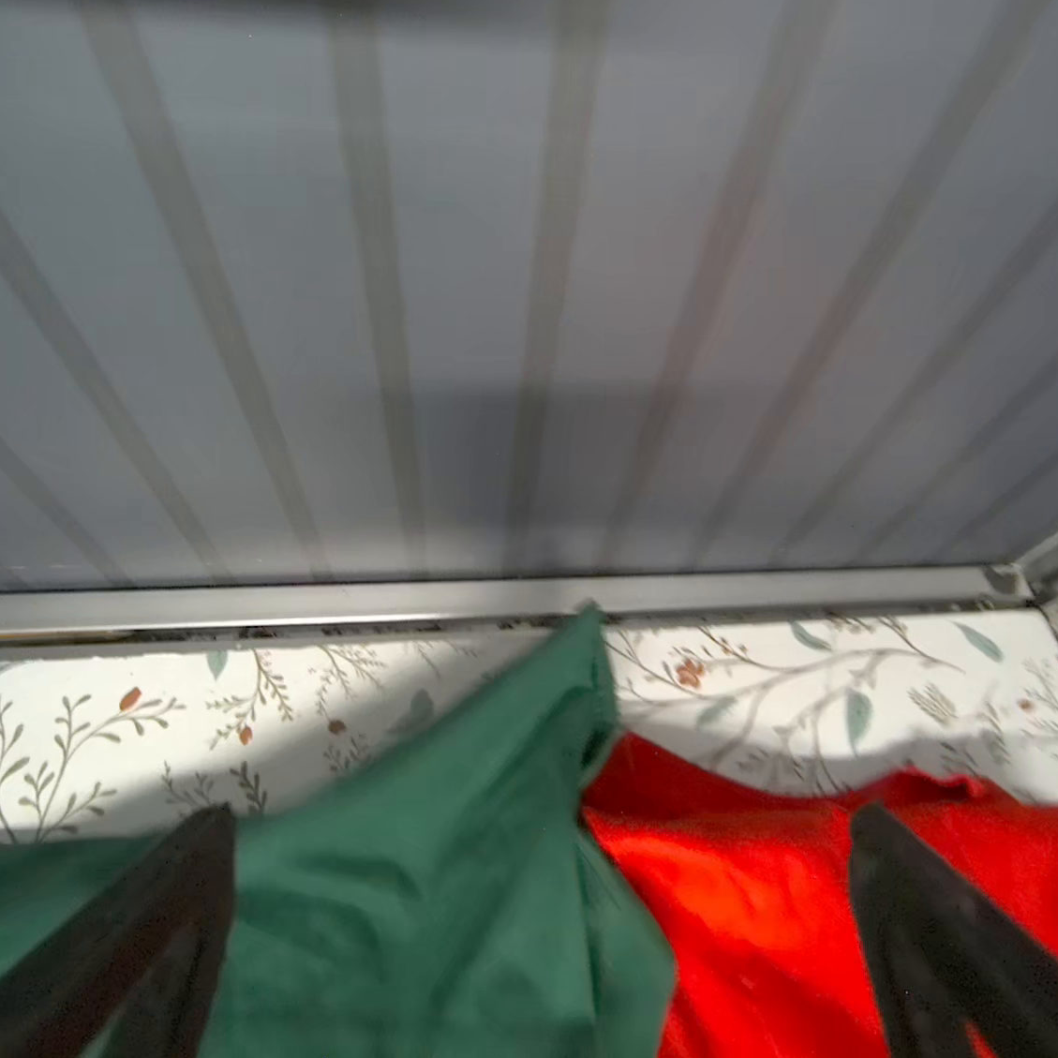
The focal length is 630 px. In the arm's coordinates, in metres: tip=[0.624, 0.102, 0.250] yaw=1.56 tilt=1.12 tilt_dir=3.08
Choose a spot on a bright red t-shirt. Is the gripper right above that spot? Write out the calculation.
Bright red t-shirt: at (798, 908)
Spot straight below the gripper: (491, 939)
Gap right in the image ≈ 0.126 m
Gap up in the image ≈ 0.008 m
Image right, in the arm's axes = (cos(yaw), sin(yaw)) = (cos(1.56), sin(1.56)) = (0.011, 1.000)
Image up, in the arm's axes = (-sin(yaw), cos(yaw)) = (-1.000, 0.011)
Move = gap right * image right + gap up * image up = 0.126 * (0.011, 1.000) + 0.008 * (-1.000, 0.011) = (-0.007, 0.126) m
New position = tip + move = (0.624, 0.102) + (-0.007, 0.126) = (0.617, 0.228) m
Length of the move = sqrt((-0.007)^2 + 0.126^2) = 0.126 m
Lined up (within 0.02 m)? 0.126 >= 0.02, so no
